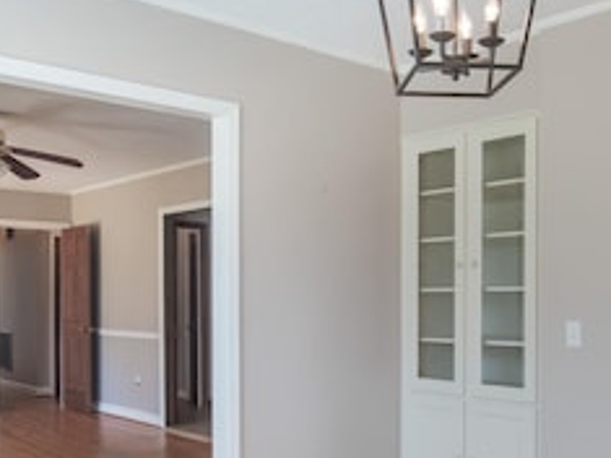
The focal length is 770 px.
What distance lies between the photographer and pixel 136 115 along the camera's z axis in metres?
5.62

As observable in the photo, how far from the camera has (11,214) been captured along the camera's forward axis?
910cm

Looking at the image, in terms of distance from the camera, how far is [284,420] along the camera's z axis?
3.81 meters

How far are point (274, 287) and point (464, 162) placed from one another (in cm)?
125

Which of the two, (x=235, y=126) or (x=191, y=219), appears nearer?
(x=235, y=126)

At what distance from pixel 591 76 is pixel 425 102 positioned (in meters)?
1.07

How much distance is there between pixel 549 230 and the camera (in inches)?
143

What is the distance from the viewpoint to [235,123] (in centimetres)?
375

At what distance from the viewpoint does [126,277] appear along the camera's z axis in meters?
8.31

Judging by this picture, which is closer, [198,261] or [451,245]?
[451,245]

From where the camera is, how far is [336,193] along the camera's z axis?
415 cm

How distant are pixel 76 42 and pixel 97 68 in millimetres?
123

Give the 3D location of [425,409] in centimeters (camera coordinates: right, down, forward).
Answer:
(69, 104, 426)

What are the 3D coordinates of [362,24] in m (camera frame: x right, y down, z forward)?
(0.29, -0.97, 3.84)

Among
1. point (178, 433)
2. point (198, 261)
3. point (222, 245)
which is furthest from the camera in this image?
point (198, 261)

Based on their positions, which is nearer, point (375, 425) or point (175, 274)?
point (375, 425)

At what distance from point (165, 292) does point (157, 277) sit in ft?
0.63

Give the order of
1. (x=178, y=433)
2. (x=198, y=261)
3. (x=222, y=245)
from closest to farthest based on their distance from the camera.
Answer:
(x=222, y=245)
(x=178, y=433)
(x=198, y=261)

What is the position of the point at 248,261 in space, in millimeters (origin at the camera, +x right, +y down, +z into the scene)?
(-268, 172, 3756)

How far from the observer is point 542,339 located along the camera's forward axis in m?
3.61

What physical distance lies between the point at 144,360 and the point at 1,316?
16.0 feet

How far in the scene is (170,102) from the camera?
354cm

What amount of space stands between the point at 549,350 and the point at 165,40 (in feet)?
7.40
